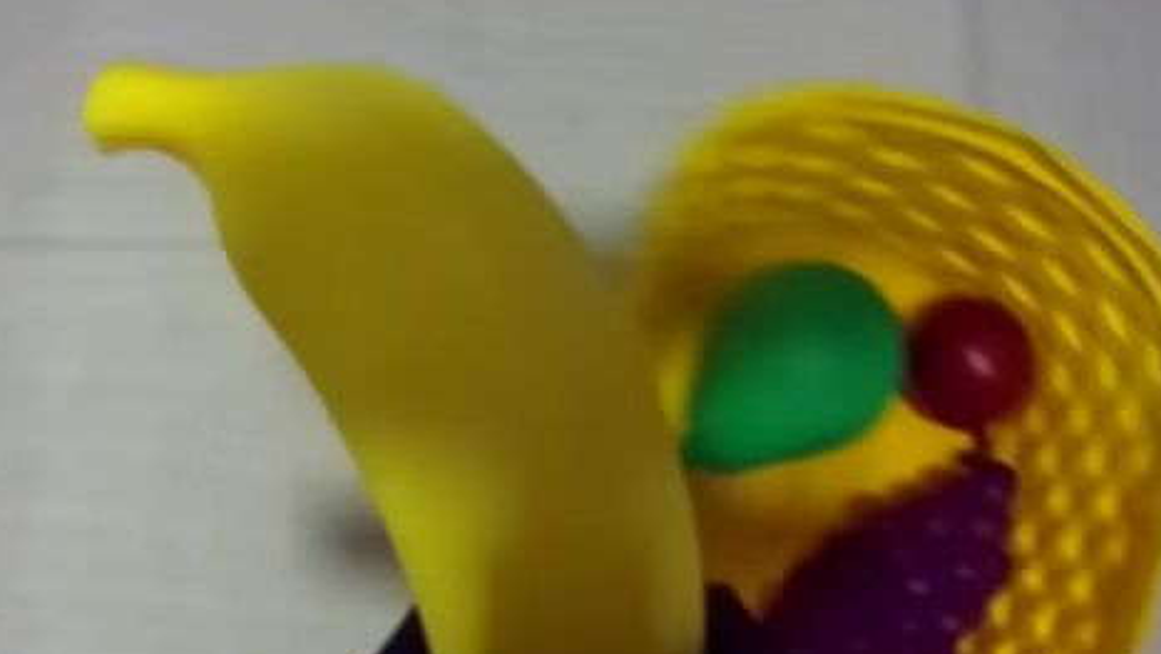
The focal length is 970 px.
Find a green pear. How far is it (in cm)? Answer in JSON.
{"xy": [794, 361], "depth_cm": 28.2}
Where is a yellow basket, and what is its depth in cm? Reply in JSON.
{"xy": [1142, 431], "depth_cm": 27.1}
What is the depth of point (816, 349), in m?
0.28
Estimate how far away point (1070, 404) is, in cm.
30.4
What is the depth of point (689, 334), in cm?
30.1
